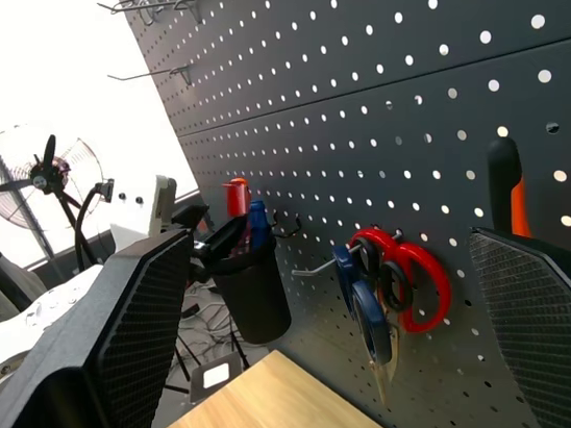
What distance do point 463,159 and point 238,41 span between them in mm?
236

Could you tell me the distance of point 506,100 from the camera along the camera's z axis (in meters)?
0.190

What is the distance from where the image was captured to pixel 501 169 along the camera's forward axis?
0.157 m

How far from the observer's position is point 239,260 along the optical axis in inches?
15.91

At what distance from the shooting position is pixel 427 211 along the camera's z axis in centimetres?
26.4

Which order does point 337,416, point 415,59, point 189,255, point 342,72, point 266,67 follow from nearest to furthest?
point 189,255 → point 415,59 → point 342,72 → point 266,67 → point 337,416

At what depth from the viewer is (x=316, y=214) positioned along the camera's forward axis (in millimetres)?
382

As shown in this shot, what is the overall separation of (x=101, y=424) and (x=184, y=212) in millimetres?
312

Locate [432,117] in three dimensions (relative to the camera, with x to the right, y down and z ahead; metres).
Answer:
(0.083, -0.054, 0.228)

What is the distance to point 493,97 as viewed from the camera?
195 millimetres

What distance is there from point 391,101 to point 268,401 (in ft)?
1.635

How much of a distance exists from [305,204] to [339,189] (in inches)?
2.47

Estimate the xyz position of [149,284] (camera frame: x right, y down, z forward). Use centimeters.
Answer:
(-2.6, 1.3, 7.8)

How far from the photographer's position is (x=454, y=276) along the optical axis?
26.9cm

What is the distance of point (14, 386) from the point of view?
57mm

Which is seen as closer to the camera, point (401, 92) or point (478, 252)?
point (478, 252)

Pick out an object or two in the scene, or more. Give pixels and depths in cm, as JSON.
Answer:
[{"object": "black cup", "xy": [253, 286], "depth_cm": 41.4}]

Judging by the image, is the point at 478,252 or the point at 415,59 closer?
the point at 478,252
